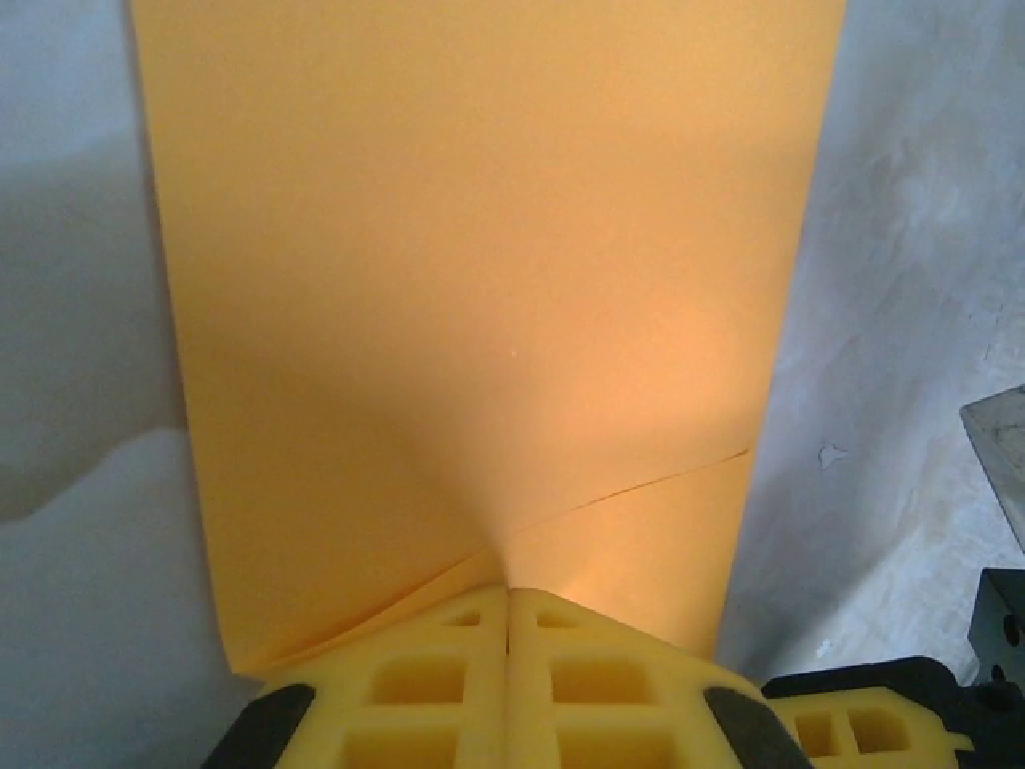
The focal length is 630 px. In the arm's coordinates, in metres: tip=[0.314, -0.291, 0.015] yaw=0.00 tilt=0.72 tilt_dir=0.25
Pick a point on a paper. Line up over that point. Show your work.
Paper: pixel (482, 236)
Where the gripper would land: (498, 613)
Gap right in the picture ≈ -0.004 m
Gap up in the picture ≈ 0.056 m
Picture right, in the arm's axes = (cos(yaw), sin(yaw)) = (cos(0.00), sin(0.00)) = (1.000, 0.000)
Picture up, in the arm's axes = (-sin(yaw), cos(yaw)) = (0.000, 1.000)
Move = gap right × picture right + gap up × picture up = -0.004 × (1.000, 0.000) + 0.056 × (0.000, 1.000) = (-0.004, 0.056) m
Goal = tip + move = (0.314, -0.291) + (-0.004, 0.056) = (0.310, -0.235) m
Distance to move = √((-0.004)² + 0.056²) = 0.056 m
Lined up already (within 0.02 m)? 0.056 ≥ 0.02, so no
